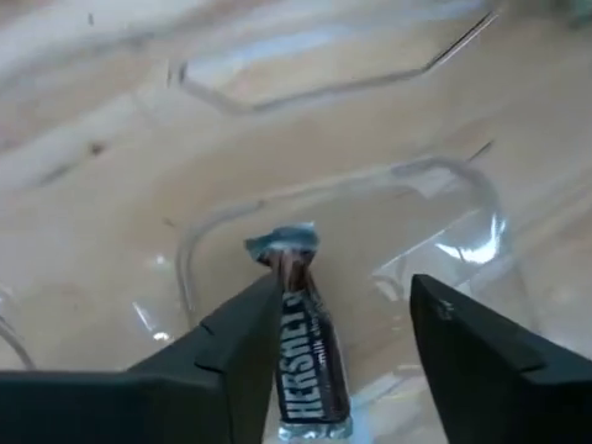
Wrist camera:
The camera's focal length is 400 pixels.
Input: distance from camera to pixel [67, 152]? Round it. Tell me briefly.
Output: Depth: 18 cm.
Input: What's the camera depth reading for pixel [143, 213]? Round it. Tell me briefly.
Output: It's about 18 cm away.
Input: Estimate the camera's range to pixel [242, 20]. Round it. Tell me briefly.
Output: Maybe 19 cm.
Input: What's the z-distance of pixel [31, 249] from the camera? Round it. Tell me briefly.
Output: That's 18 cm.
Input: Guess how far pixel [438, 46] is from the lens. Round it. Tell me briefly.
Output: Pixel [438, 46] sits about 19 cm away.
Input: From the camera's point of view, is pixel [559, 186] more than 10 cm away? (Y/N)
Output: Y.
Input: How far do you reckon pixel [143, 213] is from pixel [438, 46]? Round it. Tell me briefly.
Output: Best guess: 16 cm.
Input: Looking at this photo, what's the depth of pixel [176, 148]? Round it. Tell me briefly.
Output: Around 18 cm.
